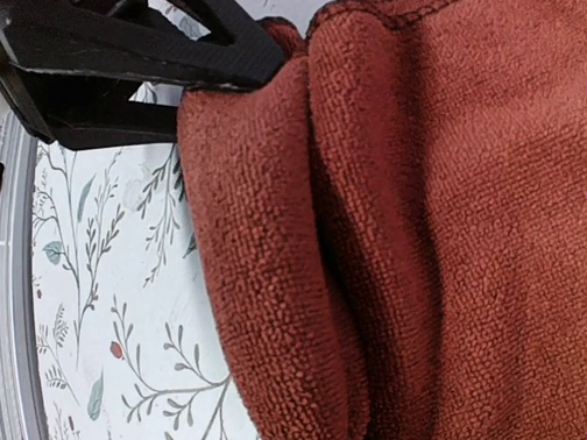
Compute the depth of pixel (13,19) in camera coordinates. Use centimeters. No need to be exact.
Depth: 8 cm.

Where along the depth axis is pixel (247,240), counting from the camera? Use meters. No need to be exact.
Roughly 0.07 m from the viewpoint.

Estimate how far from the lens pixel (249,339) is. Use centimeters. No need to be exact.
Approximately 7 cm.

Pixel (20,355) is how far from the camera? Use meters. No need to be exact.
Approximately 0.24 m.

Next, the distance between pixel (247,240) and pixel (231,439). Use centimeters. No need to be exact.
Approximately 8 cm.

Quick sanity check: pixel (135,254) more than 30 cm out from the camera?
nope

